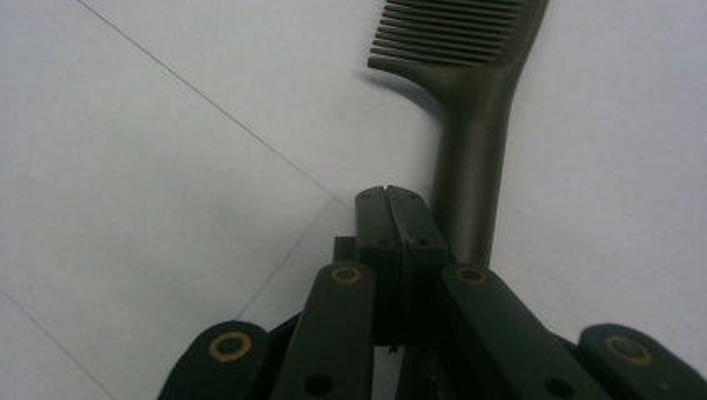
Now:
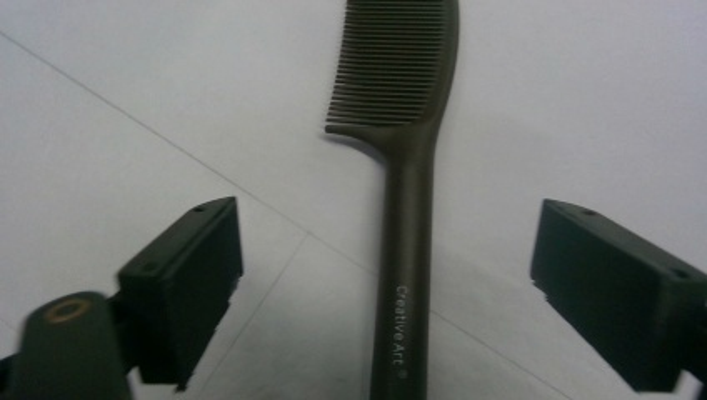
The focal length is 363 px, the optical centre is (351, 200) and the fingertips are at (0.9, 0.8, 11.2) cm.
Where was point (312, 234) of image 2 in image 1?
[338, 199]
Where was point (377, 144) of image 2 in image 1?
[435, 89]
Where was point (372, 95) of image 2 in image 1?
[435, 23]
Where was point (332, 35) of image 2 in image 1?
out of view
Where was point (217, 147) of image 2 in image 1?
[229, 82]
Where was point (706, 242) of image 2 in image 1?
out of view
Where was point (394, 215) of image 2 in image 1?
[449, 185]
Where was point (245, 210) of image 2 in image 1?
[259, 164]
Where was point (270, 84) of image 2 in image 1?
[301, 4]
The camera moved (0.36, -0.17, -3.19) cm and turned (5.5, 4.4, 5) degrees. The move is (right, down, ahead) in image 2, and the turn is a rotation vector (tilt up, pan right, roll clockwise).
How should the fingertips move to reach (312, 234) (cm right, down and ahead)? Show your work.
Same point in image 1: (338, 199)
Lens distortion: small
Corrected for the turn = (338, 199) rotated by (-5.5, -4.4, -5) degrees = (311, 236)
Shift in y = 236 - 234 = 2 px, too small to triangulate
Estimated depth: about 14.5 cm
Right of the camera = (x - centre x) * depth / focal length = (312 - 351) * 14.5 / 363 = -1.6 cm
Down from the camera = (y - centre y) * depth / focal length = (234 - 200) * 14.5 / 363 = 1.4 cm
Offset = (right, down, depth) - fingertips = (-1.6, 1.4, 14.5) - (0.9, 0.8, 11.2) = (-2.5, 0.6, 3.3) cm
Would closing now pinch that exact spot? no
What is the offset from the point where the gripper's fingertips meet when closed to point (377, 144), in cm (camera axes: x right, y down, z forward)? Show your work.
Same point in image 1: (435, 89)
Lens distortion: small
Corrected for the turn = (435, 89) rotated by (-5.5, -4.4, -5) degrees = (396, 122)
Shift in y = 122 - 144 = -22 px
Pixels from centre = 122 - 200 = -78 px
Depth = (focal length * move down - pixels from centre * move ahead) / shift = (363 * (-0.17) - (-78) * (-3.19)) / (-22) = (-61.71 - 248.82) / (-22) = -310.53 / (-22) = 14.1 cm
Right of the camera = (x - centre x) * depth / focal length = (377 - 351) * 14.1 / 363 = 1.0 cm
Down from the camera = (y - centre y) * depth / focal length = (144 - 200) * 14.1 / 363 = -2.2 cm
Offset = (right, down, depth) - fingertips = (1.0, -2.2, 14.1) - (0.9, 0.8, 11.2) = (0.1, -3.0, 2.9) cm
Would closing now pinch that exact spot? no
